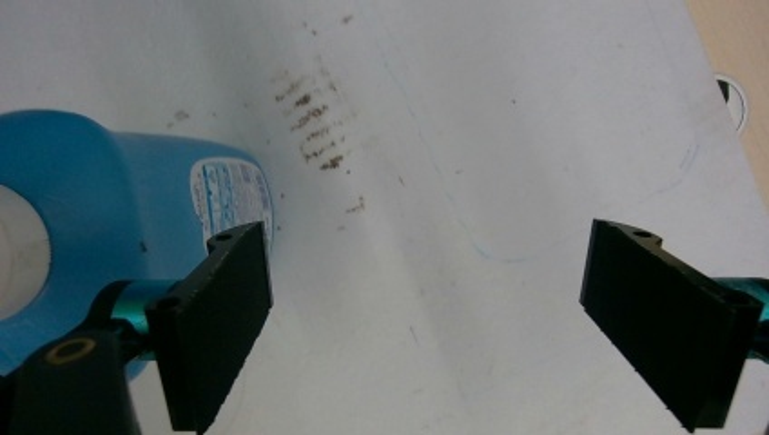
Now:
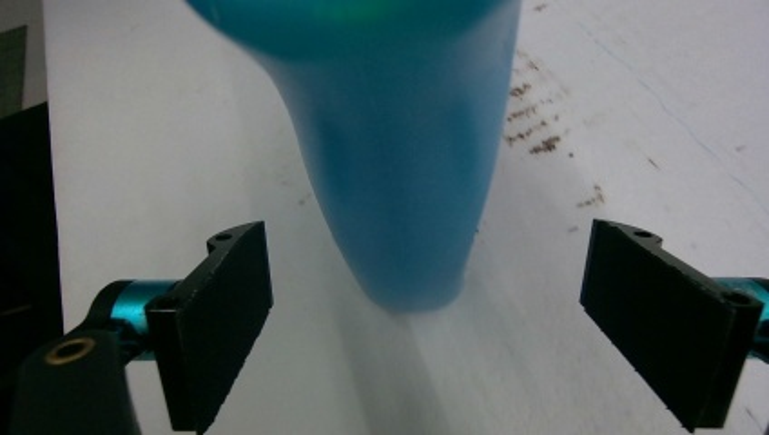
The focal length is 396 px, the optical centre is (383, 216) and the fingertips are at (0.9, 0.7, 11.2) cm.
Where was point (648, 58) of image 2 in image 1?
[420, 86]
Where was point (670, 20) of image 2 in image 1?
[446, 47]
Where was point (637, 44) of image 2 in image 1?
[416, 70]
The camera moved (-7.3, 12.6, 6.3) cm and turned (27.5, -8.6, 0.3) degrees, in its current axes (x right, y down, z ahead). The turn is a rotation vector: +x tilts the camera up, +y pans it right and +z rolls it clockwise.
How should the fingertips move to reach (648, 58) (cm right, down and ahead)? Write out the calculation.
Same point in image 1: (420, 86)
Lens distortion: small
Without the rotation = (420, 86) rotated by (-27.5, 8.6, -0.3) degrees = (480, 280)
Disparity in y = 280 − 58 = 222 px
Pixels from centre = 280 − 216 = 64 px
Depth = (focal length × move down − pixels from centre × move ahead) / disparity = (396 × 12.6 − 64 × 6.3) / 222 = (4989.6 − 403.2) / 222 = 4586.4 / 222 = 20.7 cm
Right of the camera ≈ 14.0 cm
Down from the camera ≈ -8.4 cm
From the fingertips = (right, down, depth) − fingertips = (14.0, -8.4, 20.7) − (0.9, 0.7, 11.2) = (13.1, -9.1, 9.5) cm
Would the fingertips close on that exact spot? no
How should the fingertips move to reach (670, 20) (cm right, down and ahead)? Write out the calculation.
Same point in image 1: (446, 47)
Lens distortion: small
Without the rotation = (446, 47) rotated by (-27.5, 8.6, -0.3) degrees = (502, 244)
Disparity in y = 244 − 20 = 224 px
Pixels from centre = 244 − 216 = 28 px
Depth = (focal length × move down − pixels from centre × move ahead) / disparity = (396 × 12.6 − 28 × 6.3) / 224 = (4989.6 − 176.4) / 224 = 4813.2 / 224 = 21.5 cm
Right of the camera ≈ 15.7 cm
Down from the camera ≈ -10.8 cm
From the fingertips = (right, down, depth) − fingertips = (15.7, -10.8, 21.5) − (0.9, 0.7, 11.2) = (14.8, -11.5, 10.3) cm
Would the fingertips close on that exact spot? no
